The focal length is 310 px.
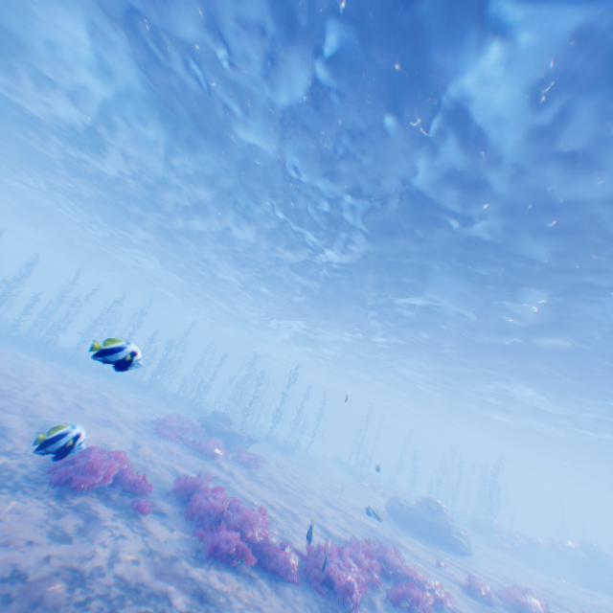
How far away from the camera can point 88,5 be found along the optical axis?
33.7 feet

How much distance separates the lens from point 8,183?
30375 mm

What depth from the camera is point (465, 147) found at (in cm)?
964

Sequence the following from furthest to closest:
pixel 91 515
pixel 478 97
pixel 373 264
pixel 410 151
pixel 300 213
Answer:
pixel 373 264 > pixel 300 213 > pixel 410 151 > pixel 478 97 > pixel 91 515

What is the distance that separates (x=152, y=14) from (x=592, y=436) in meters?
44.8

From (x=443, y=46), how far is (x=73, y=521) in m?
13.3

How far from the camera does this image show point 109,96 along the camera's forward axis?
13.8m

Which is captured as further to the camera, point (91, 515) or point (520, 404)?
point (520, 404)

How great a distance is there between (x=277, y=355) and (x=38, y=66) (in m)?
53.1

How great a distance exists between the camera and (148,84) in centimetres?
1232

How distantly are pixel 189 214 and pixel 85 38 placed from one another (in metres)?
10.3

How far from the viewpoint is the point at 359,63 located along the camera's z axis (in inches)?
342

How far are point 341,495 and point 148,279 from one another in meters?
38.8

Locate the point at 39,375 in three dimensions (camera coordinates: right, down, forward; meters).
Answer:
(-14.71, 3.83, 16.91)

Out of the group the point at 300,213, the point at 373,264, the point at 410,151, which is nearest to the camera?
the point at 410,151

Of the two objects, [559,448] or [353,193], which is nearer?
[353,193]

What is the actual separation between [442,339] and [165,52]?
2300cm

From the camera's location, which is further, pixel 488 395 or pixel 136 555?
pixel 488 395

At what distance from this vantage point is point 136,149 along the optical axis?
54.8 ft

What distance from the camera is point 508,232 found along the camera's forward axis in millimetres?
11961

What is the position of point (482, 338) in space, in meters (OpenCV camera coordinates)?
(11.92, 2.18, 20.78)

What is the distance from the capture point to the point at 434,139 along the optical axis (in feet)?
32.1

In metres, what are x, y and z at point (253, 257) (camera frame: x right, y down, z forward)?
(-4.06, -3.76, 23.39)
